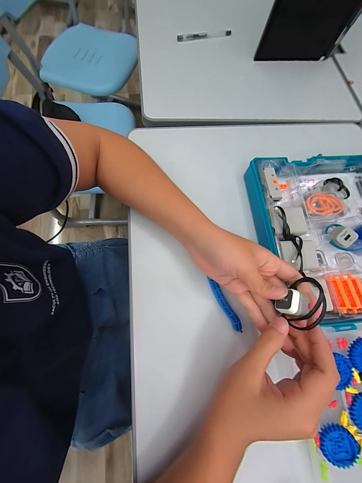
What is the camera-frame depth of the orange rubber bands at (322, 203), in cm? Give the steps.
Edge pixels: (305, 204), (343, 204)
Actual span across the view ~ 5.8 cm
Span in the image = 343 - 305 = 38 px
Focal length ~ 180 px
Distance from the camera = focal length * actual span / span in the image = 180 * 5.8 / 38 = 27.5 cm
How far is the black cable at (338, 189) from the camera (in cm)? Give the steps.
Edge pixels: (325, 180), (349, 195)
Actual span across the view ~ 4.7 cm
Span in the image = sqrt((349 - 325)**2 + (195 - 180)**2) = 28 px
Distance from the camera = focal length * actual span / span in the image = 180 * 4.7 / 28 = 30.2 cm
